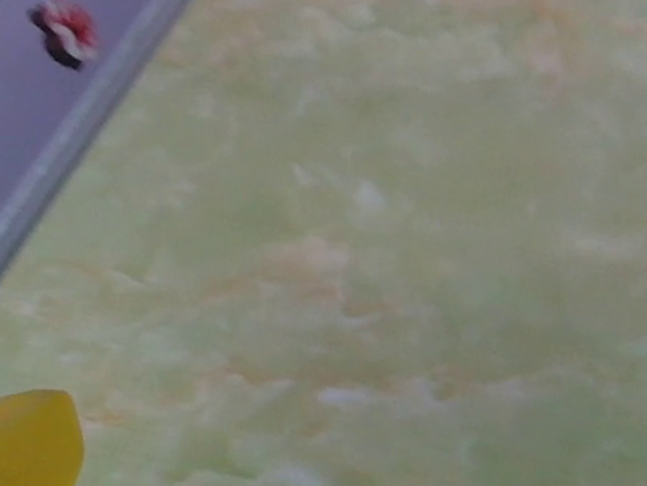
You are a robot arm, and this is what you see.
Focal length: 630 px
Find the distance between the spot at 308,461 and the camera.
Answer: Approx. 18.4 centimeters
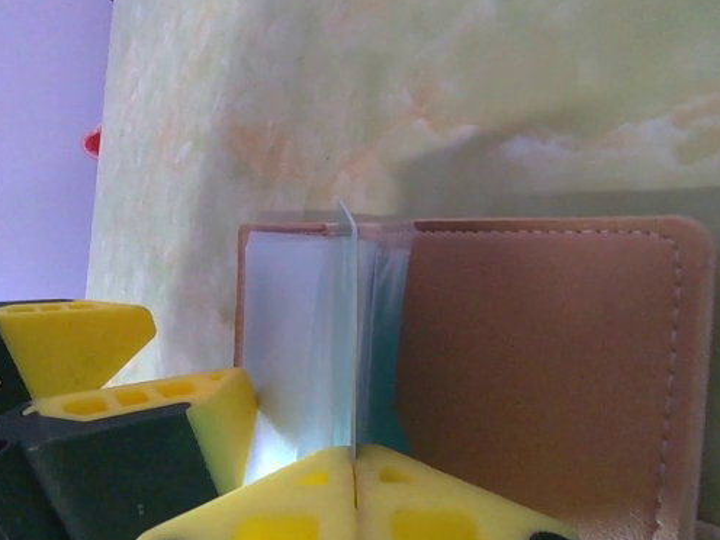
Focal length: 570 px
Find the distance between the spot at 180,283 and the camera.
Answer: Approx. 28.9 centimeters
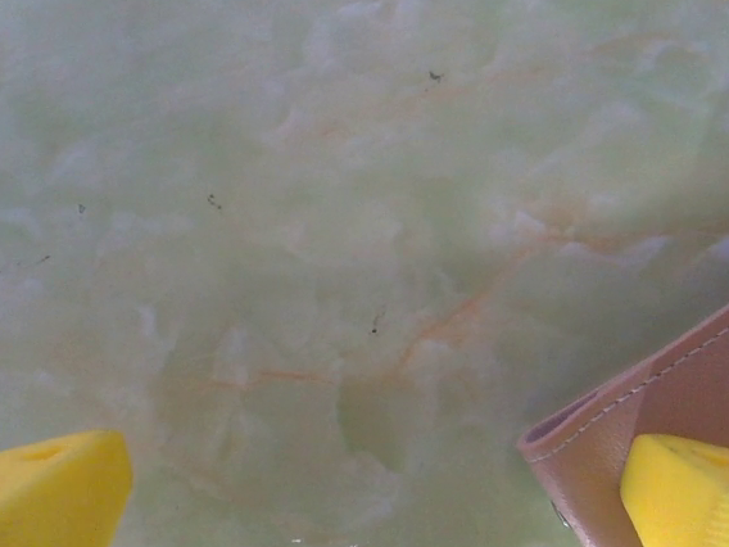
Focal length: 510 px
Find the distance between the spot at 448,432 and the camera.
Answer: Approx. 10.3 centimeters
